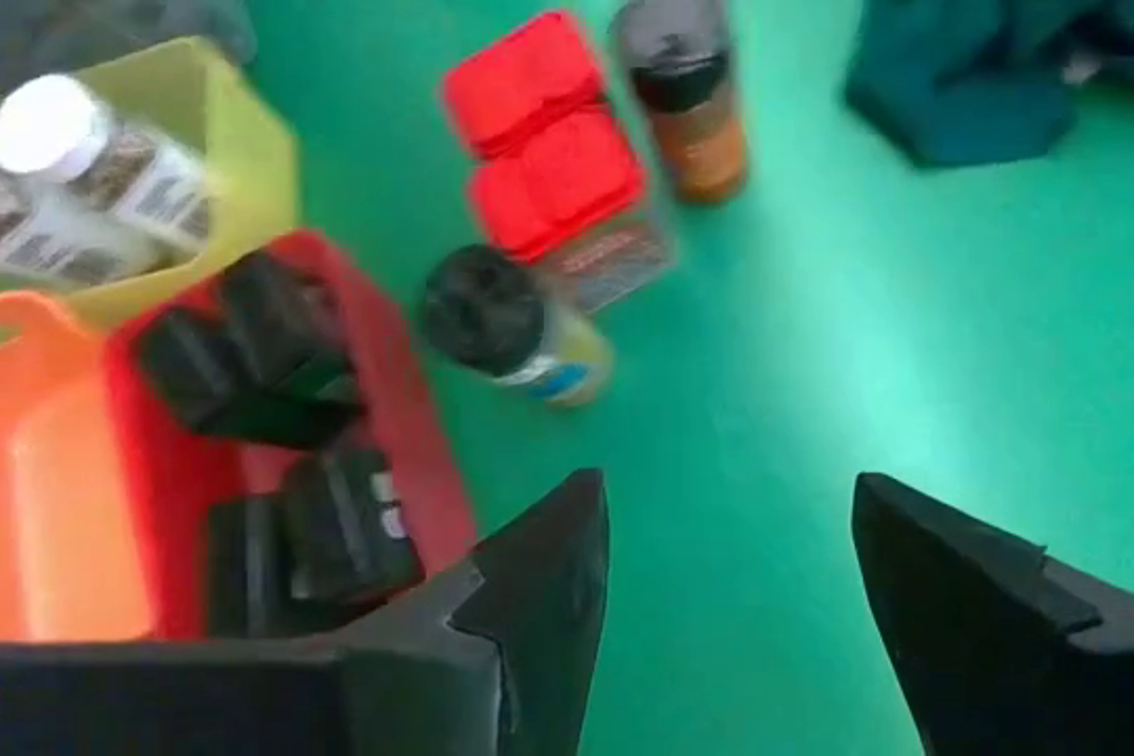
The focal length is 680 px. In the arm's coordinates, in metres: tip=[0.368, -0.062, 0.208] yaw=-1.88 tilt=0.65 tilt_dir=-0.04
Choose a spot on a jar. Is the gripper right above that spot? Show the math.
Jar: at (61, 139)
Spot straight below the gripper: (786, 543)
Gap right in the picture: about -0.299 m
Gap up in the picture: about 0.167 m
Picture right, in the arm's axes = (cos(yaw), sin(yaw)) = (cos(-1.88), sin(-1.88)) = (-0.304, -0.953)
Picture up, in the arm's axes = (-sin(yaw), cos(yaw)) = (0.953, -0.304)
Move = gap right * picture right + gap up * picture up = -0.299 * (-0.304, -0.953) + 0.167 * (0.953, -0.304) = (0.250, 0.234) m
Goal = tip + move = (0.368, -0.062) + (0.250, 0.234) = (0.618, 0.172) m
Distance to move = sqrt(0.250^2 + 0.234^2) = 0.342 m
Lined up (within 0.02 m)? 0.342 >= 0.02, so no
